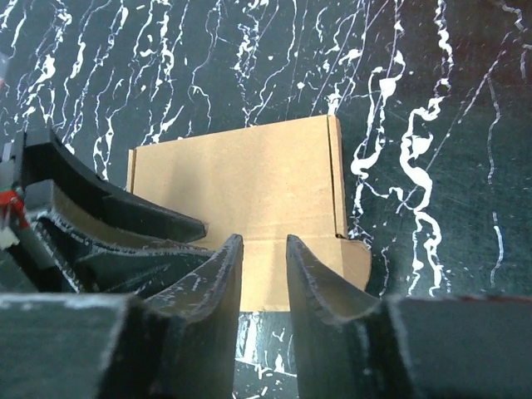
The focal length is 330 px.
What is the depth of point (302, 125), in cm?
24.7
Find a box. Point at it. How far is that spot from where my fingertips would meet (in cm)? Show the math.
Where the fingertips would meet: at (265, 245), depth ~ 14.9 cm
Box: at (264, 183), depth ~ 24.6 cm
Forward = object depth - fingertip depth = 24.6 - 14.9 = 9.7 cm
Right of the fingertips ~ -0.2 cm
Down from the fingertips ~ -3.4 cm
Straight-line distance = sqrt(forward**2 + right**2 + down**2) = sqrt(9.7**2 + (-0.2)**2 + (-3.4)**2) = 10.3 cm
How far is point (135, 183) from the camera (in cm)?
28.3
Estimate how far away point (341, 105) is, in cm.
29.7
